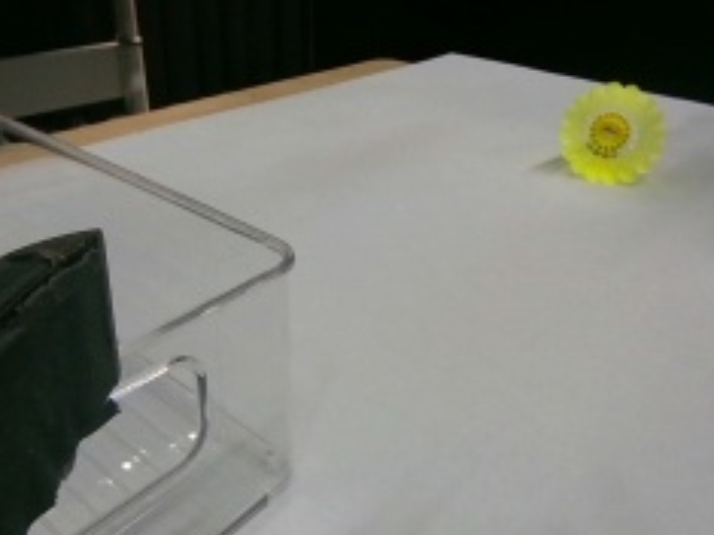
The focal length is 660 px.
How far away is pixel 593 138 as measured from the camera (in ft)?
1.401

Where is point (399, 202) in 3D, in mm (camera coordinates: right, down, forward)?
(25, -39, 388)

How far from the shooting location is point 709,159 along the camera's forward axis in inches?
18.21

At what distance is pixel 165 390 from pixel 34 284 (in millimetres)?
78

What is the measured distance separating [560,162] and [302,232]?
20.5cm

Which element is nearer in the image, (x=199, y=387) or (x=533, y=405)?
(x=199, y=387)

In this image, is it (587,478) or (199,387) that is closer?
(199,387)

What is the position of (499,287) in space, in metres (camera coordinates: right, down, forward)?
(0.067, 0.009, 0.308)

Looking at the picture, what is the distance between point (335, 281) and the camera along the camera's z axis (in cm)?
30.8

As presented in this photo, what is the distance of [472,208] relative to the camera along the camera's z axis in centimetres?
38.2

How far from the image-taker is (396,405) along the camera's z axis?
238 millimetres

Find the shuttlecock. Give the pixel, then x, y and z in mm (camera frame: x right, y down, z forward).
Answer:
(612, 135), at (167, -87, 423)

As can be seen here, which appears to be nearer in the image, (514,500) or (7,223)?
(514,500)

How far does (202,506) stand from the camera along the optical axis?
174mm

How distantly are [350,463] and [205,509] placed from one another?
5.3cm

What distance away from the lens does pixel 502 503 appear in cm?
20.2

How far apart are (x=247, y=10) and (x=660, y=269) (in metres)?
2.176

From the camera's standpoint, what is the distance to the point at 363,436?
0.735ft
